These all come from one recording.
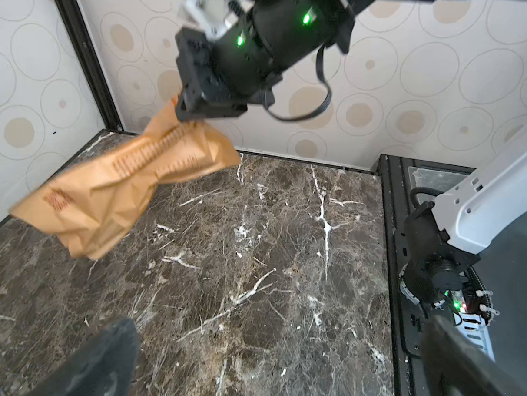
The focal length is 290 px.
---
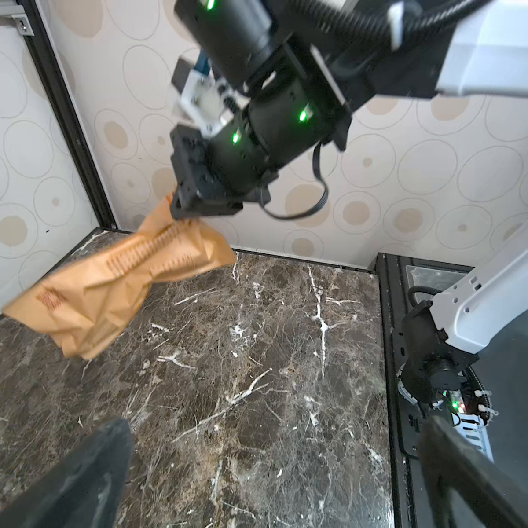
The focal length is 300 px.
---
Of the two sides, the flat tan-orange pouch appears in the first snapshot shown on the left.
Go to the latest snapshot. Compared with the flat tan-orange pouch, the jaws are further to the right in the image.
